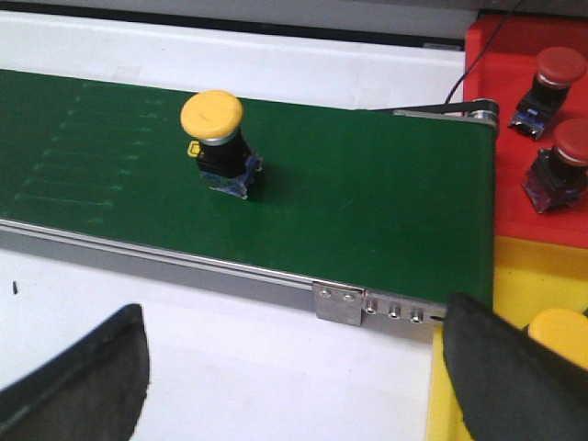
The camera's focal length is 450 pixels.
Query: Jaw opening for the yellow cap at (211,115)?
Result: 3.8 cm
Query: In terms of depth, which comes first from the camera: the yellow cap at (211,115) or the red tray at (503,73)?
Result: The yellow cap
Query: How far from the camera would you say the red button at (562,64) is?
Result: 35.6 cm
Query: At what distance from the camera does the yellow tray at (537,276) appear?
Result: 34.9 cm
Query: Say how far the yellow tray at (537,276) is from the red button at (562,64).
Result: 16.6 cm
